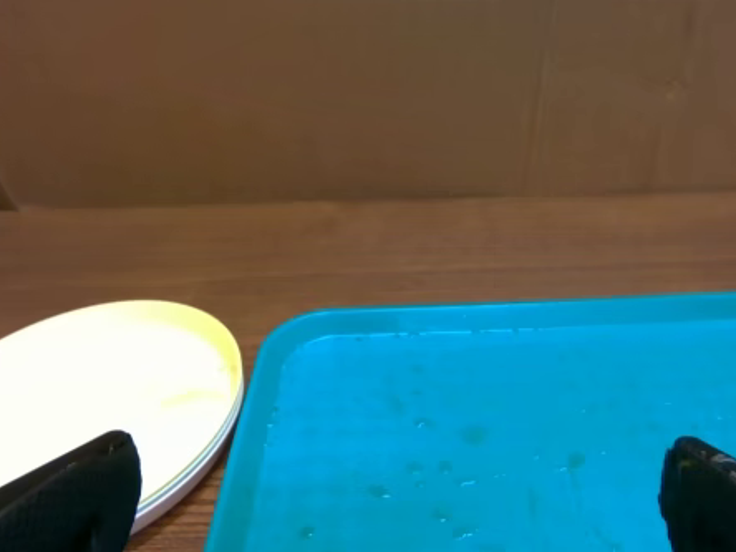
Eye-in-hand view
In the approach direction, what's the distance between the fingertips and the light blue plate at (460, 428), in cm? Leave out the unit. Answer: 16.8
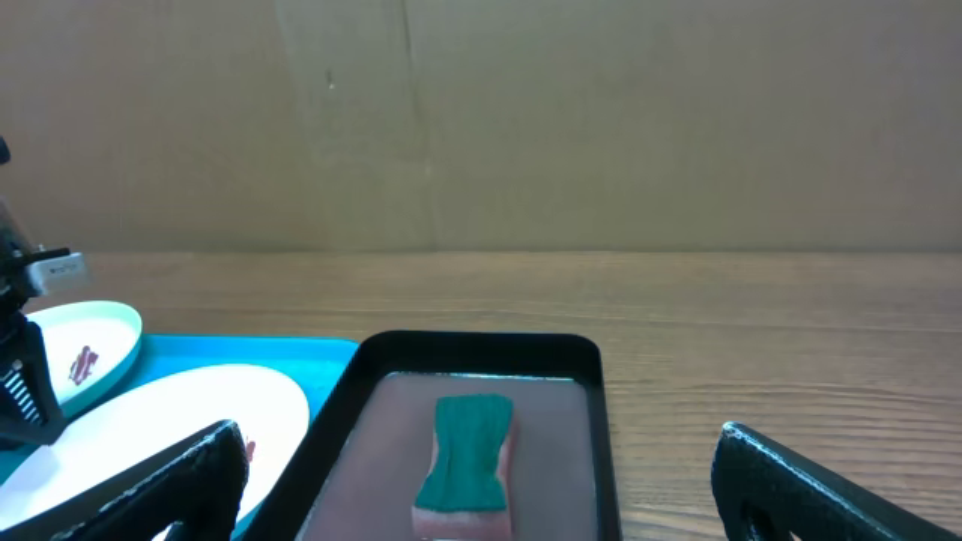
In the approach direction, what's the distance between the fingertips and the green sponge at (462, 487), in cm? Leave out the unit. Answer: 12.7
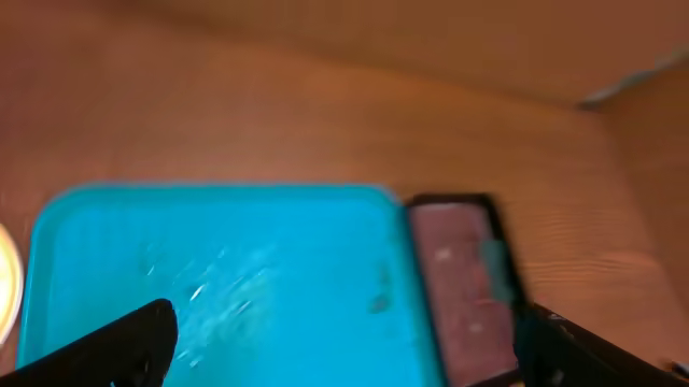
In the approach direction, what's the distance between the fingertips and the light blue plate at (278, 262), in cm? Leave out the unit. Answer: 25.8
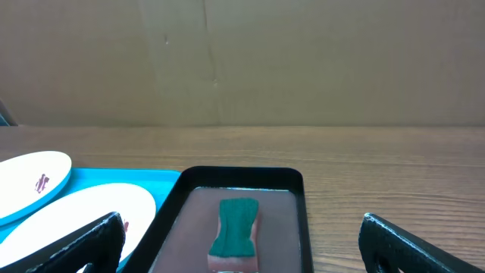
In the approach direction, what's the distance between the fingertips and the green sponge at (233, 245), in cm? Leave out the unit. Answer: 12.8
